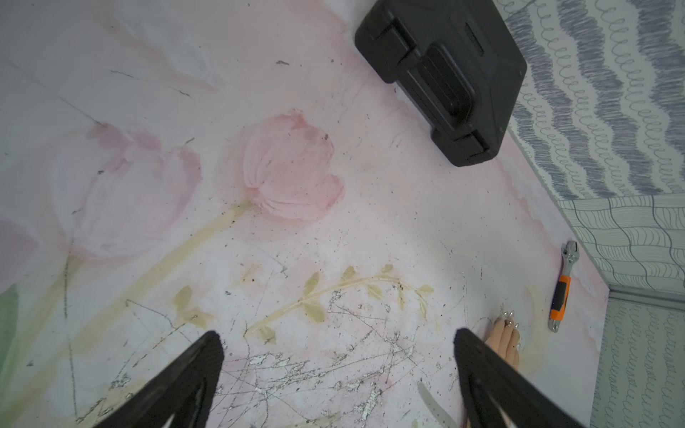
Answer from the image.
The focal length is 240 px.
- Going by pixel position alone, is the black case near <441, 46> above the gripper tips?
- Yes.
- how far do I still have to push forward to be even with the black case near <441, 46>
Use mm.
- 266 millimetres.
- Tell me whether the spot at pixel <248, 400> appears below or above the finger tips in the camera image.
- Below.
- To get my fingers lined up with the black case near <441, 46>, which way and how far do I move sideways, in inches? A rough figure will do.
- Right by 5 inches.
